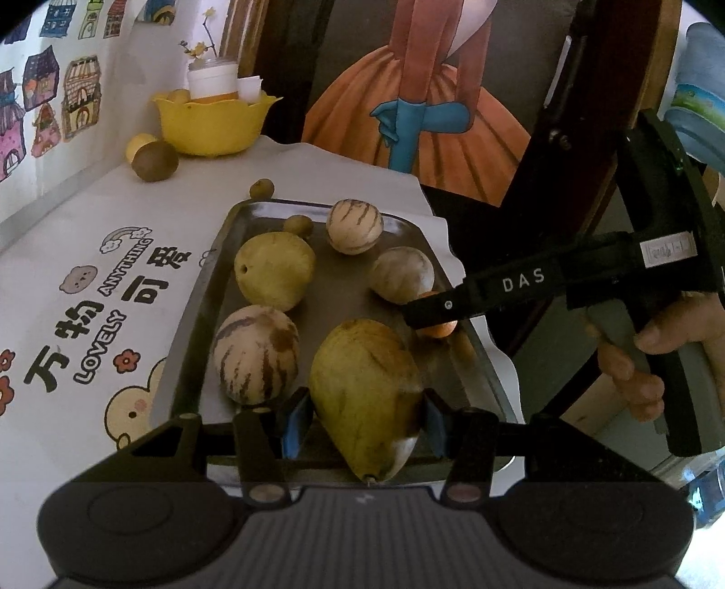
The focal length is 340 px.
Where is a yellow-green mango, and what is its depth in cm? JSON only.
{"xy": [367, 399], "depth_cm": 12.5}
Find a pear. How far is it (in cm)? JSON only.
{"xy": [274, 270], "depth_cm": 19.9}
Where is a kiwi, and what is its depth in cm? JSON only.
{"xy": [154, 161], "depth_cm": 33.1}
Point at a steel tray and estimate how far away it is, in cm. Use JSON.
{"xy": [206, 290], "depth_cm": 21.3}
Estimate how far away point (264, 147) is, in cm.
52.7
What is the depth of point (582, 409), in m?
0.698
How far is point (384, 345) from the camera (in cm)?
13.9
